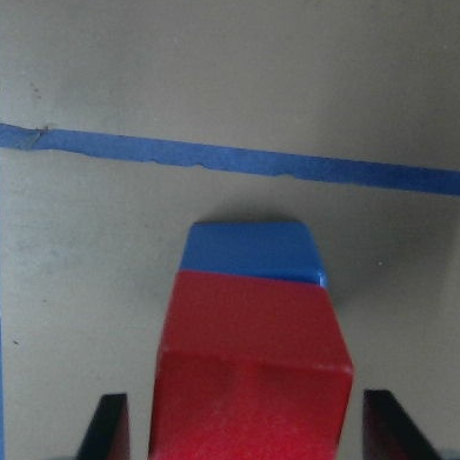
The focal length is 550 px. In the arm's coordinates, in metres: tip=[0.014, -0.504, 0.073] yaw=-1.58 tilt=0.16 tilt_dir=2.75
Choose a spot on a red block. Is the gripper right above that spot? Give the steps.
Red block: pixel (254, 367)
Where the gripper would land: (243, 416)
Error right in the image ~ 0.003 m
Error up in the image ~ 0.026 m
Image right, in the arm's axes = (cos(yaw), sin(yaw)) = (cos(-1.58), sin(-1.58)) = (-0.009, -1.000)
Image up, in the arm's axes = (-sin(yaw), cos(yaw)) = (1.000, -0.009)
Move = error right * image right + error up * image up = 0.003 * (-0.009, -1.000) + 0.026 * (1.000, -0.009) = (0.026, -0.003) m
Target = tip + move = (0.014, -0.504) + (0.026, -0.003) = (0.040, -0.507) m
Length of the move = sqrt(0.026**2 + (-0.003)**2) = 0.026 m
Lined up (within 0.02 m)? 0.026 >= 0.02, so no
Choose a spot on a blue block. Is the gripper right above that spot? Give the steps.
Blue block: pixel (270, 250)
Where the gripper would land: (243, 416)
Error right in the image ~ 0.011 m
Error up in the image ~ 0.036 m
Image right, in the arm's axes = (cos(yaw), sin(yaw)) = (cos(-1.58), sin(-1.58)) = (-0.009, -1.000)
Image up, in the arm's axes = (-sin(yaw), cos(yaw)) = (1.000, -0.009)
Move = error right * image right + error up * image up = 0.011 * (-0.009, -1.000) + 0.036 * (1.000, -0.009) = (0.036, -0.011) m
Target = tip + move = (0.014, -0.504) + (0.036, -0.011) = (0.050, -0.515) m
Length of the move = sqrt(0.036**2 + (-0.011)**2) = 0.038 m
Lined up (within 0.02 m)? 0.038 >= 0.02, so no
